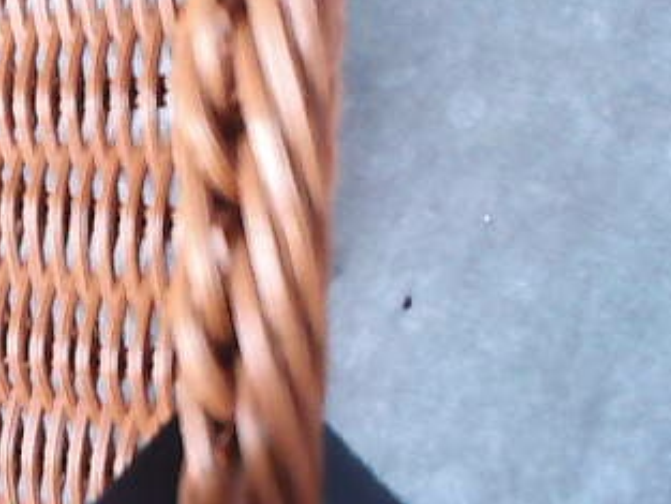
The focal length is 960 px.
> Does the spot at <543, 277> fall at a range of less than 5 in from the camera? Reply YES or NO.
NO
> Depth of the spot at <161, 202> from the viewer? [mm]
179 mm
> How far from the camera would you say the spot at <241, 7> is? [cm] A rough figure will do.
9 cm
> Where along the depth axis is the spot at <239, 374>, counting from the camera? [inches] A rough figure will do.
4 in
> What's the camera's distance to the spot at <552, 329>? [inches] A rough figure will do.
11 in
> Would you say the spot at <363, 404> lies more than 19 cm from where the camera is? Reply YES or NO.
YES
